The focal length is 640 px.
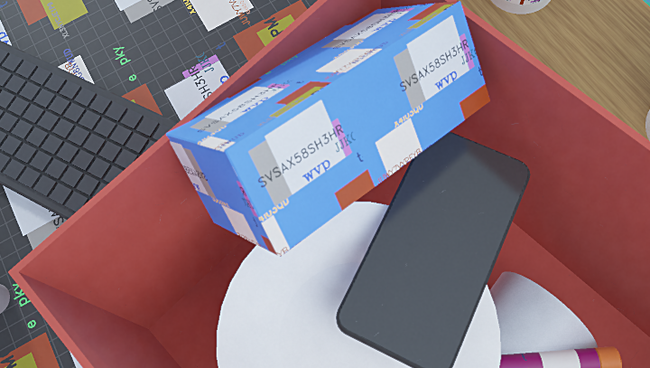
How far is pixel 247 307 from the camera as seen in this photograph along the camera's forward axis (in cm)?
41.2

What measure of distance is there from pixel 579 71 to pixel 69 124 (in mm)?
491

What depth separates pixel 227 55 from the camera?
2.153ft

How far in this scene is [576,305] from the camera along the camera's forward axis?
1.761 ft

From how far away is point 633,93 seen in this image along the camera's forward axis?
604 millimetres

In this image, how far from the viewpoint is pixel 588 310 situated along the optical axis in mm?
535

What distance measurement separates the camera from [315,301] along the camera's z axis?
1.386ft

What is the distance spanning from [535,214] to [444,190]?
14.1 centimetres

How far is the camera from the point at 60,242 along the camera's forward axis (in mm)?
367

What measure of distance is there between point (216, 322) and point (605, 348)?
1.006ft

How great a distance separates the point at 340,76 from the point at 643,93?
0.388 meters

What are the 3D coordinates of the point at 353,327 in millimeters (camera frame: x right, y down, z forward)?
(17, 84, 378)

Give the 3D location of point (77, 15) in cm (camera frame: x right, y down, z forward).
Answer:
(-26.8, -18.1, 69.0)

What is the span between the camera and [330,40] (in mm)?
417

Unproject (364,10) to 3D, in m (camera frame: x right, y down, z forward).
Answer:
(0.027, -0.121, 0.450)

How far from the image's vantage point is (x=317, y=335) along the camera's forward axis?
42.0cm
